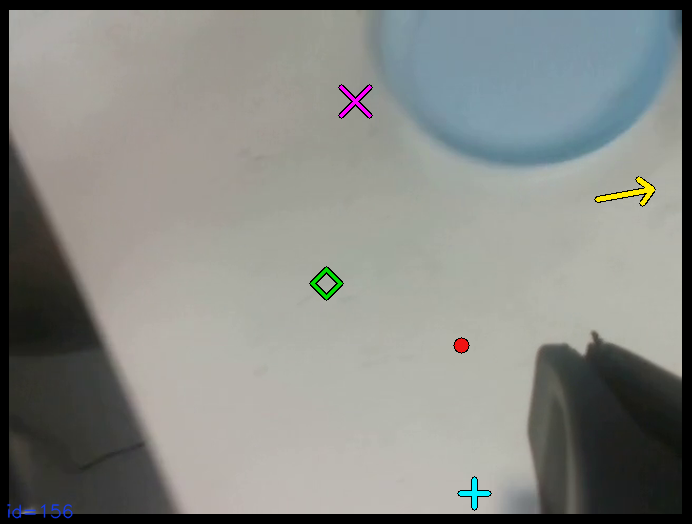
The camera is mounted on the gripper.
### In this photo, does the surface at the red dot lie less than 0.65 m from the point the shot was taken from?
Yes

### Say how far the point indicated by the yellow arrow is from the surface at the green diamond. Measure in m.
0.235 m

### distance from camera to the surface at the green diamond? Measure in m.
0.427 m

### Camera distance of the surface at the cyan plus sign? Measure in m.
0.382 m

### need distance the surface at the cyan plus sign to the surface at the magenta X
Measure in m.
0.282 m

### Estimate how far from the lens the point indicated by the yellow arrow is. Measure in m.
0.445 m

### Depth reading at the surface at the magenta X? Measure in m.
0.472 m

